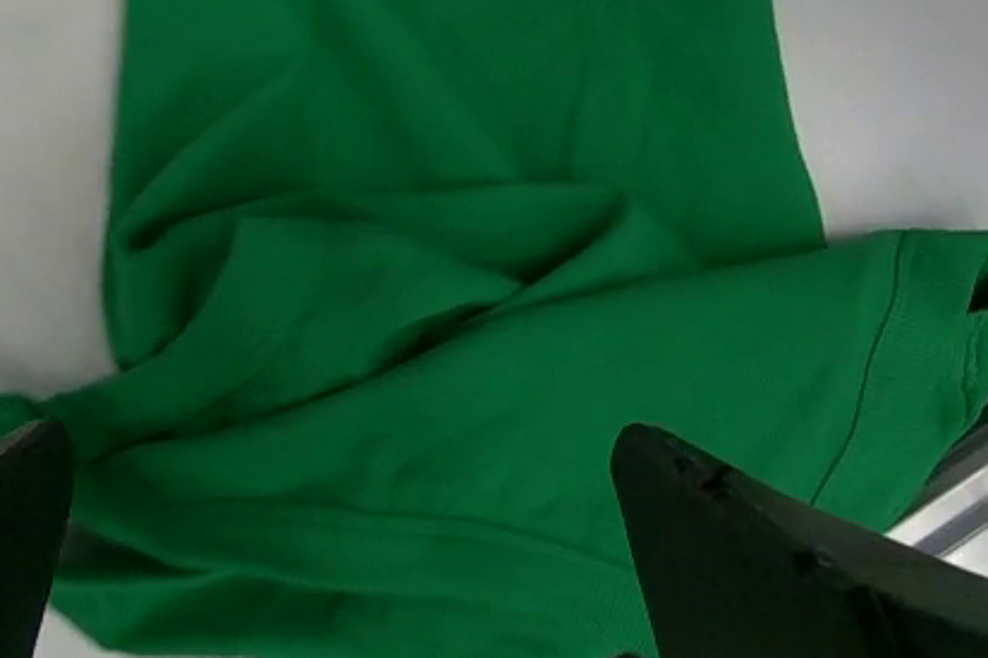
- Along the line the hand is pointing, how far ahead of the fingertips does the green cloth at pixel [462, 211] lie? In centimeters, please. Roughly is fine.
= 13
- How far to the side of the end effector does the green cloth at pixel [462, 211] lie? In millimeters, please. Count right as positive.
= 31
